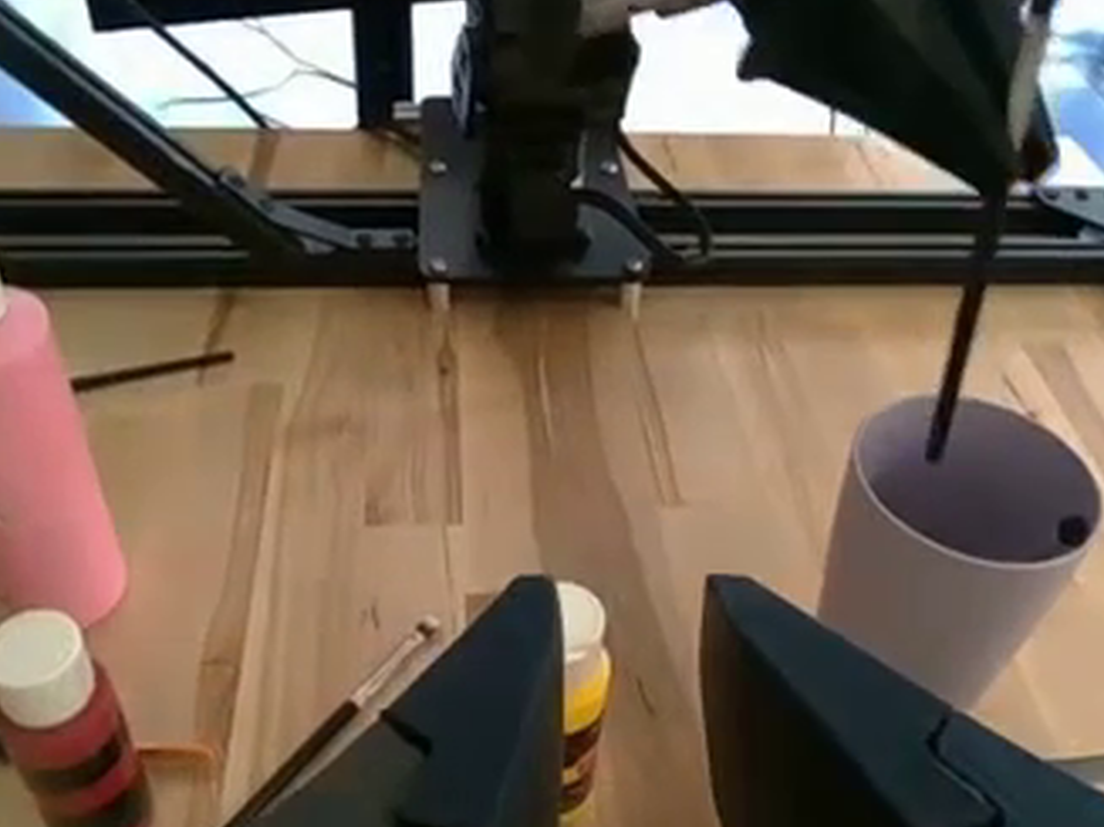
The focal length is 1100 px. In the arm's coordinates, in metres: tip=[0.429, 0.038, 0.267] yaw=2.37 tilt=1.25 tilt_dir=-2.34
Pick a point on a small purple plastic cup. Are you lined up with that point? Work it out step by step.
Small purple plastic cup: at (960, 589)
Going straight down, the gripper lands: below the image
Gap right in the image ≈ 0.109 m
Gap up in the image ≈ 0.142 m
Image right, in the arm's axes = (cos(yaw), sin(yaw)) = (cos(2.37), sin(2.37)) = (-0.717, 0.697)
Image up, in the arm's axes = (-sin(yaw), cos(yaw)) = (-0.697, -0.717)
Move = gap right × image right + gap up × image up = 0.109 × (-0.717, 0.697) + 0.142 × (-0.697, -0.717) = (-0.177, -0.026) m
Target = tip + move = (0.429, 0.038) + (-0.177, -0.026) = (0.252, 0.012) m
Distance to move = √((-0.177)² + (-0.026)²) = 0.179 m
Lined up (within 0.02 m)? 0.179 ≥ 0.02, so no
